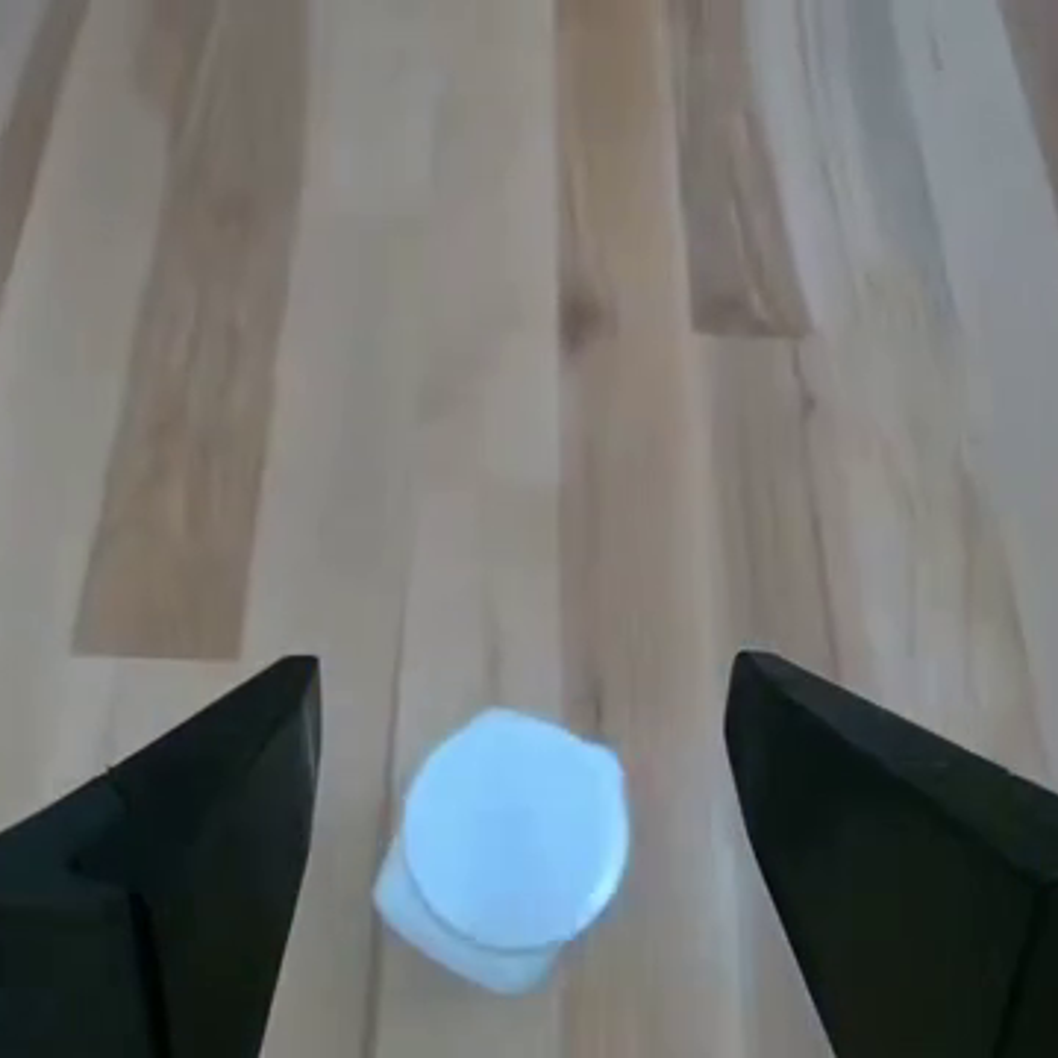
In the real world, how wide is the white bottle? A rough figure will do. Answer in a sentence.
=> The real width of the white bottle is roughly 4 cm.
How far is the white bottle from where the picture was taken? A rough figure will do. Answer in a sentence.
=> Seen from the camera, the white bottle lies at a depth of 16 cm.
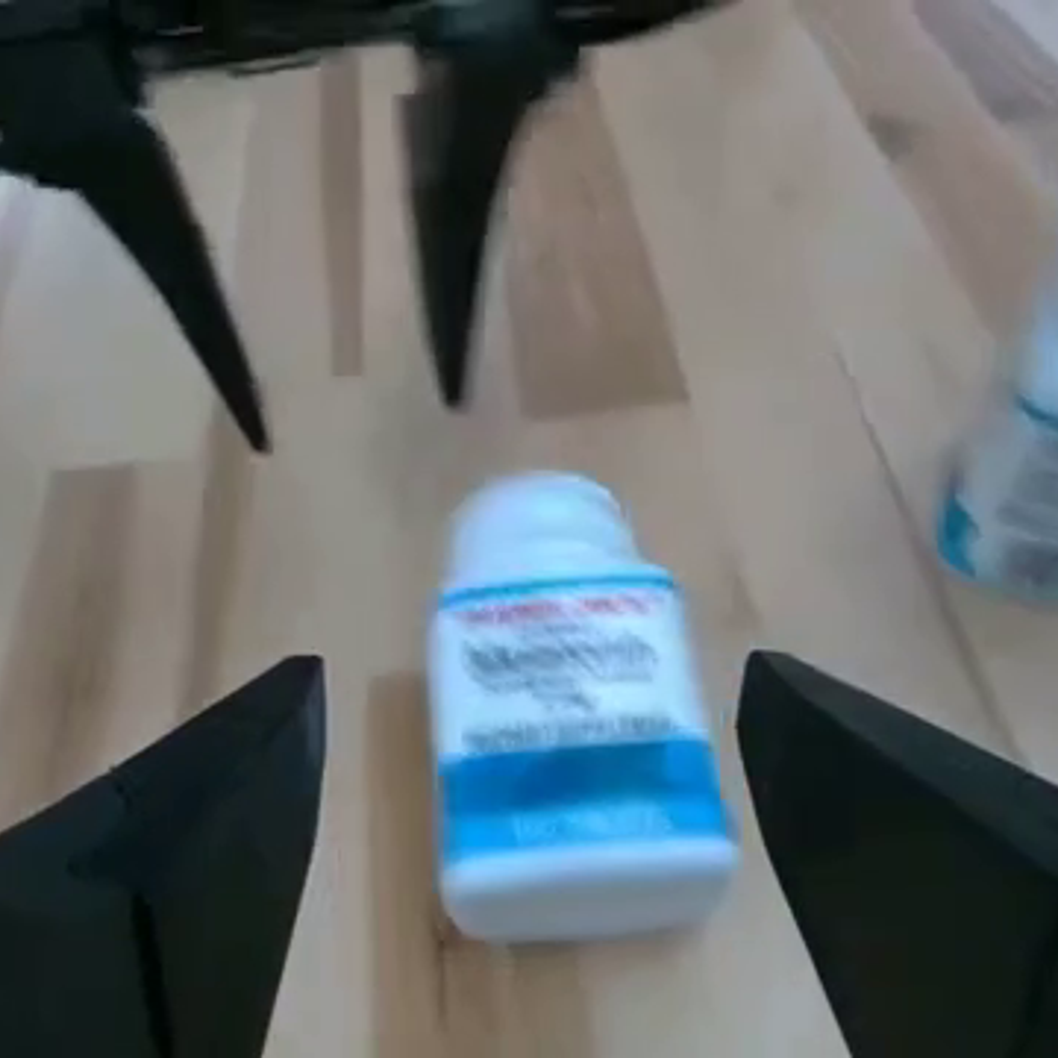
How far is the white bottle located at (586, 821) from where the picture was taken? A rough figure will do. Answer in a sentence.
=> Seen from the camera, the white bottle located at (586, 821) lies at a depth of 15 cm.
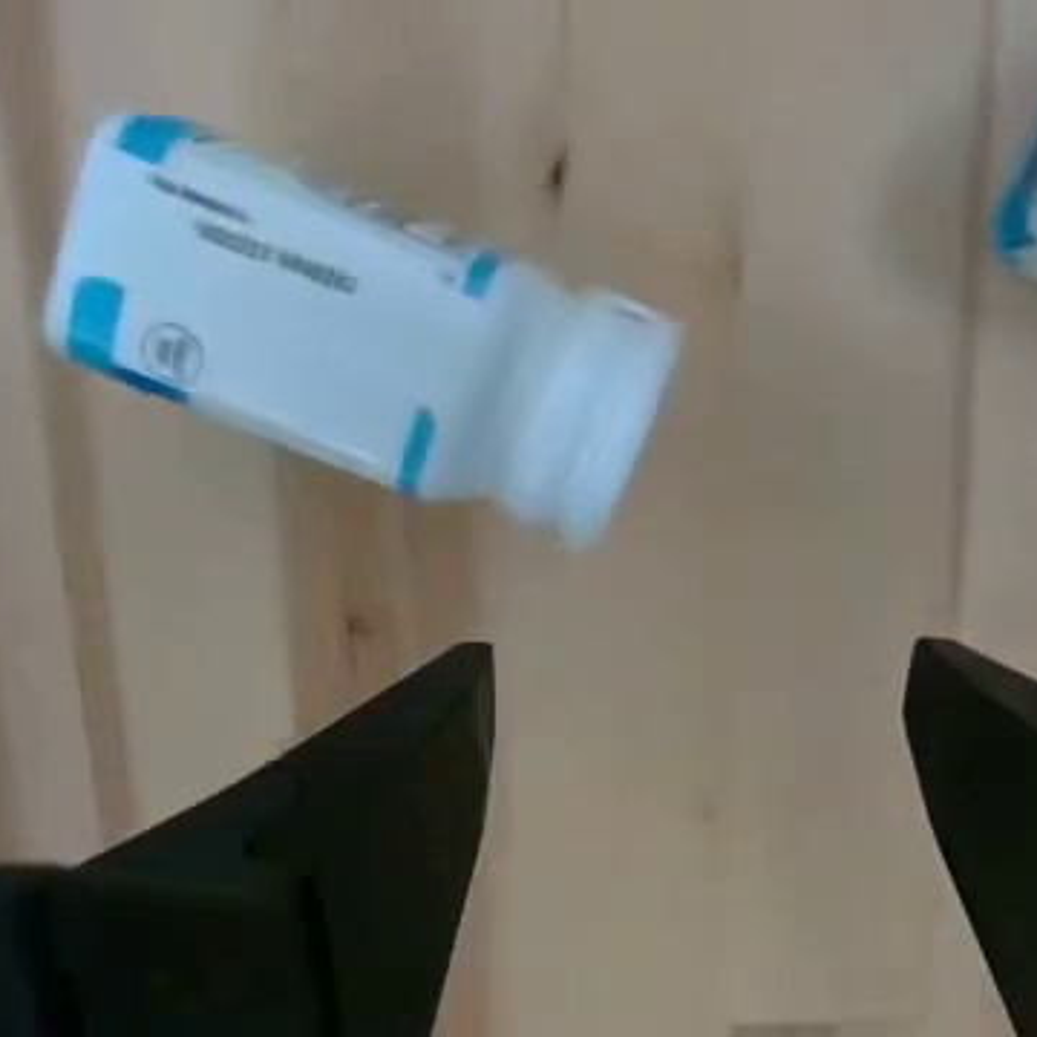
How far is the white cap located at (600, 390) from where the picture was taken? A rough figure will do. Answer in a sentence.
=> Seen from the camera, the white cap located at (600, 390) lies at a depth of 14 cm.
